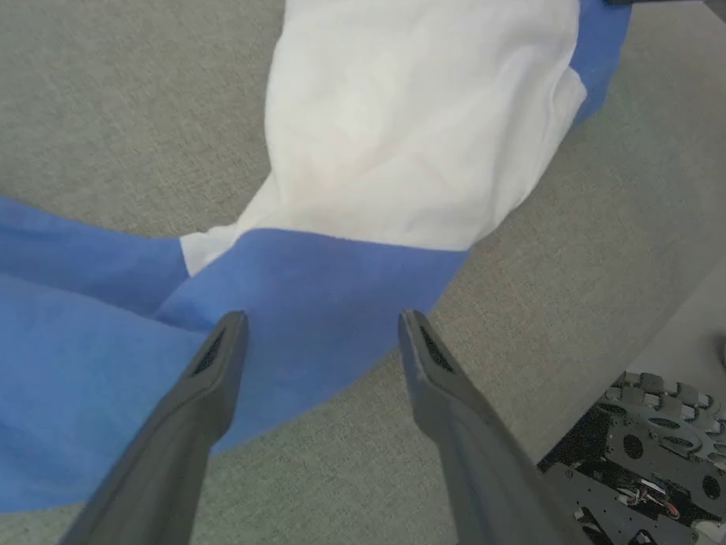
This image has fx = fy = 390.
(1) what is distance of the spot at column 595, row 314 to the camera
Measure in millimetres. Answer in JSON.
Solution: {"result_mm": 234}
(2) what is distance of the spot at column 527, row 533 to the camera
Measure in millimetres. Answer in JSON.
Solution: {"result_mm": 54}
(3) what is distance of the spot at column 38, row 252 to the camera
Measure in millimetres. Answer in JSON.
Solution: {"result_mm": 143}
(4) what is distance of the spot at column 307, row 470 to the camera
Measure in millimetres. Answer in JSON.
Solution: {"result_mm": 161}
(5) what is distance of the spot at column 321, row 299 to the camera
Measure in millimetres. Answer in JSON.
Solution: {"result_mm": 153}
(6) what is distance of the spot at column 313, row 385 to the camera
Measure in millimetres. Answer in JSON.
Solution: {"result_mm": 157}
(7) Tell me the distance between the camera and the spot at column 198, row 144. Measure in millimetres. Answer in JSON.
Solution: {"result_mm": 180}
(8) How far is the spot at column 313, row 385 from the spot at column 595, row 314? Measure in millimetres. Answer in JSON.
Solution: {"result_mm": 175}
